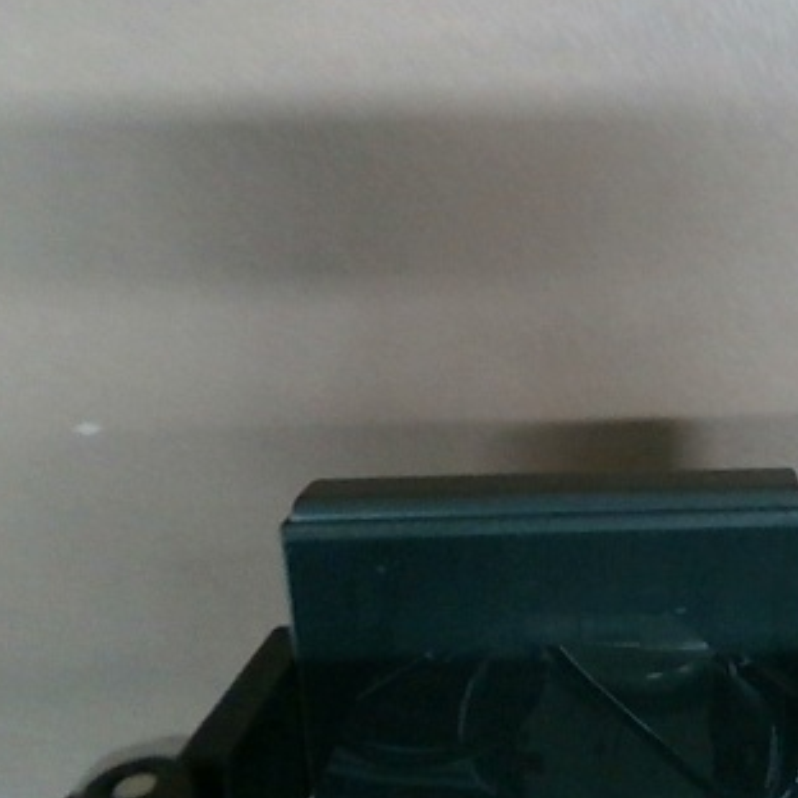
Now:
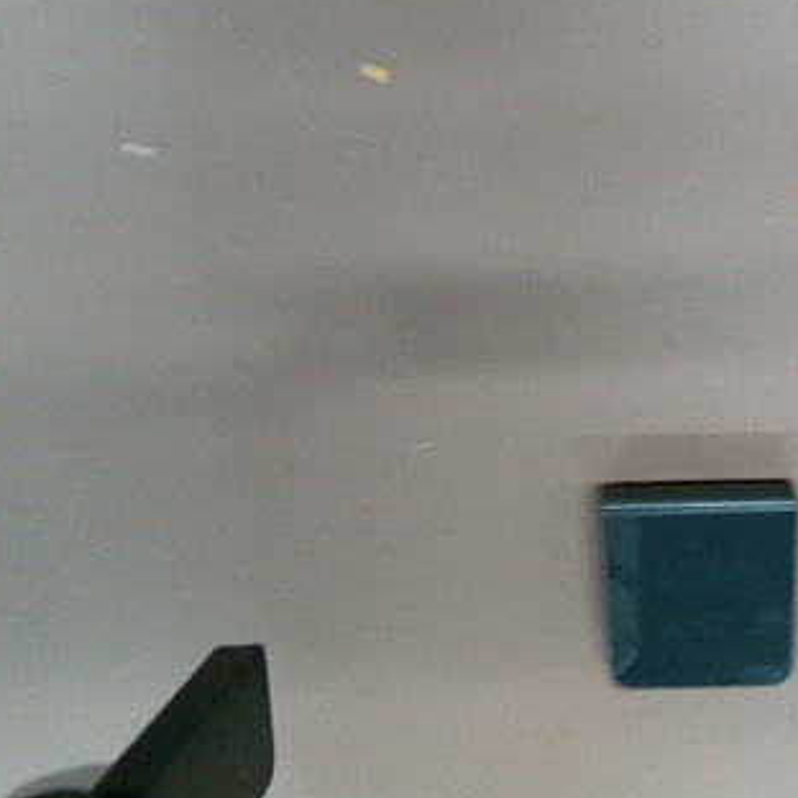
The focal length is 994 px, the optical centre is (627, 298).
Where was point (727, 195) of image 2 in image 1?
out of view
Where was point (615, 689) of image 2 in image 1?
out of view
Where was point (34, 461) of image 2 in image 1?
out of view
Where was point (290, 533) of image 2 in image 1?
out of view
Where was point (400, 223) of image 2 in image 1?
out of view
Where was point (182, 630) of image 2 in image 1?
out of view
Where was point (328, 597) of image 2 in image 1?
out of view
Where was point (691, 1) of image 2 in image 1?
out of view
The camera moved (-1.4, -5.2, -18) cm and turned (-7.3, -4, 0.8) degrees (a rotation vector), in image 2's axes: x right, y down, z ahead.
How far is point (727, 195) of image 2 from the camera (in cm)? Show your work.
Match in image 1: out of view, so can't triangulate
Depth by eye ≈ 32.2 cm
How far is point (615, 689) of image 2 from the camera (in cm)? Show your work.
Match in image 1: out of view, so can't triangulate
Depth by eye ≈ 39.9 cm
